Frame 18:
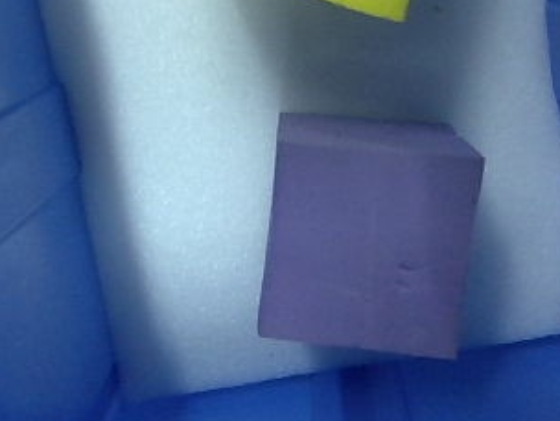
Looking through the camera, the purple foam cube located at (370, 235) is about 0.242 meters away.
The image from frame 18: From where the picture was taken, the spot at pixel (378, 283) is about 0.246 meters away.
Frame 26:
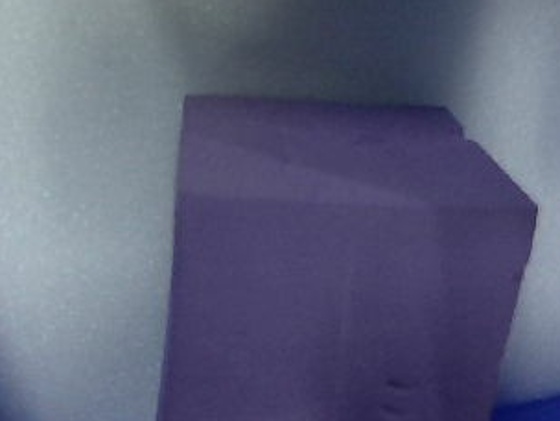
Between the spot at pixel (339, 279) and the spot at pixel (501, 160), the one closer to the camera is the spot at pixel (339, 279).
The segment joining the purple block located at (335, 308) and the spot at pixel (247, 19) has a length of 0.073 meters.
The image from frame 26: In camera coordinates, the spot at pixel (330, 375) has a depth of 0.147 meters.
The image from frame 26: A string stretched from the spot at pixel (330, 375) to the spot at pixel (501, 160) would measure 0.079 meters.
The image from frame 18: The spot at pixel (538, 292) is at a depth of 0.309 meters.
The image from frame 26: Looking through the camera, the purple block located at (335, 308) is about 0.142 meters away.
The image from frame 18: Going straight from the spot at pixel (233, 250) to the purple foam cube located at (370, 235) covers 0.078 meters.
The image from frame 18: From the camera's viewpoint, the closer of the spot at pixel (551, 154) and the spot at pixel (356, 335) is the spot at pixel (356, 335).
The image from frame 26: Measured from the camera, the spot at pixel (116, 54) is 0.184 meters away.
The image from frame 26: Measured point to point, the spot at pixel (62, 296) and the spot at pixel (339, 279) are 0.090 meters apart.
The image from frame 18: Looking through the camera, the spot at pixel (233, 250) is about 0.308 meters away.
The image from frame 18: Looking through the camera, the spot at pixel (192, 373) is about 0.320 meters away.
